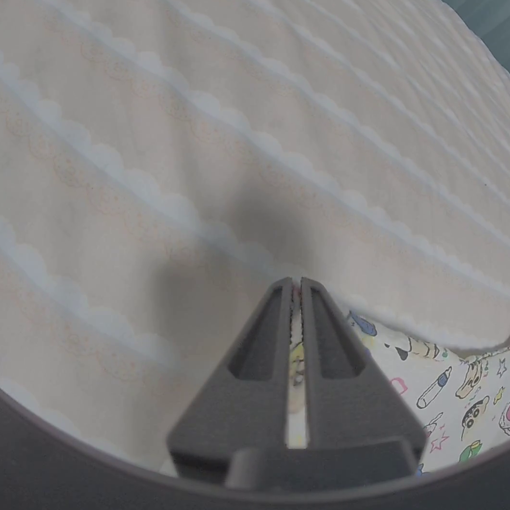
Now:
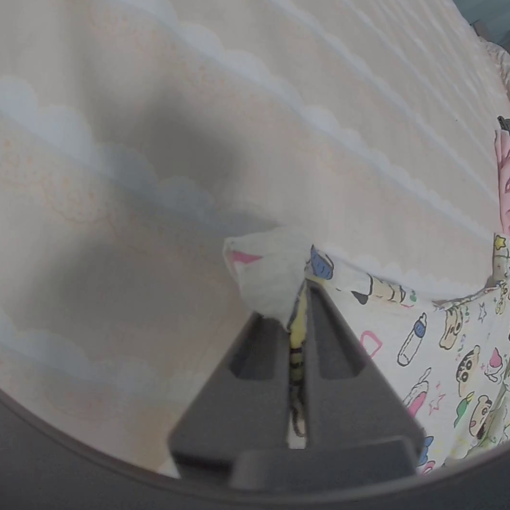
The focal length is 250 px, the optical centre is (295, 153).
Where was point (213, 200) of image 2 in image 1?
[273, 259]
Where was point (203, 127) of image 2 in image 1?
[269, 210]
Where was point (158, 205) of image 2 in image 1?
[239, 261]
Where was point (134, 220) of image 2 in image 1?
[223, 269]
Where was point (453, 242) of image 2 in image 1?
[471, 300]
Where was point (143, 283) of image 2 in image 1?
[225, 309]
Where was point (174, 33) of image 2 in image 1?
[249, 141]
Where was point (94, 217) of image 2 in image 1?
[198, 266]
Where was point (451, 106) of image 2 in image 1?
[481, 171]
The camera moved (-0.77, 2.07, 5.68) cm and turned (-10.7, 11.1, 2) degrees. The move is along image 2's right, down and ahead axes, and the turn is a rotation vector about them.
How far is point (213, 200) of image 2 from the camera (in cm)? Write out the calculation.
Same point in image 1: (273, 259)
Lens distortion: too large to triangulate
Depth by eye ≈ 10.3 cm
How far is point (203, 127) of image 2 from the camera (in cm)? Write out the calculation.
Same point in image 1: (269, 210)
Lens distortion: small
With the camera's turn undone = (269, 210) rotated by (10.7, -11.1, -2) degrees = (221, 165)
Parallax in y = 165 - 127 = 38 px
Pixels from centre = 165 - 153 = 12 px
Depth = (focal length · move down - pixels from centre · move ahead) / parallax = (250 · 2.07 - 12 · 5.68) / 38 = (517.5 - 68.16) / 38 = 449.34 / 38 = 11.8 cm
